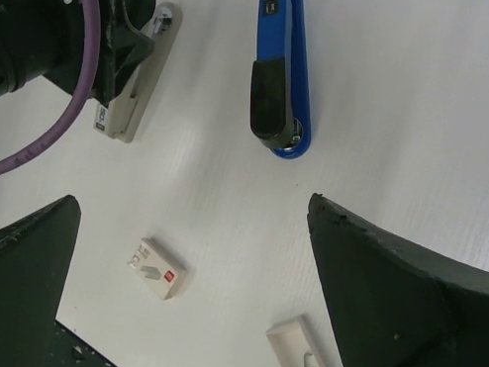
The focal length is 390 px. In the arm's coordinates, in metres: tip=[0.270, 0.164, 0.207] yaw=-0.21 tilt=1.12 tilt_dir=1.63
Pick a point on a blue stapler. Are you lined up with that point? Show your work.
Blue stapler: pixel (280, 108)
Where the gripper would land if lowered vertically: (309, 212)
Gap right in the image ~ -0.004 m
Gap up in the image ~ 0.073 m
Image right, in the arm's axes = (cos(yaw), sin(yaw)) = (cos(-0.21), sin(-0.21)) = (0.978, -0.208)
Image up, in the arm's axes = (-sin(yaw), cos(yaw)) = (0.208, 0.978)
Move = gap right * image right + gap up * image up = -0.004 * (0.978, -0.208) + 0.073 * (0.208, 0.978) = (0.011, 0.072) m
Target = tip + move = (0.270, 0.164) + (0.011, 0.072) = (0.281, 0.236) m
Distance to move = sqrt(0.011**2 + 0.072**2) = 0.073 m
Lined up (within 0.02 m)? 0.073 >= 0.02, so no
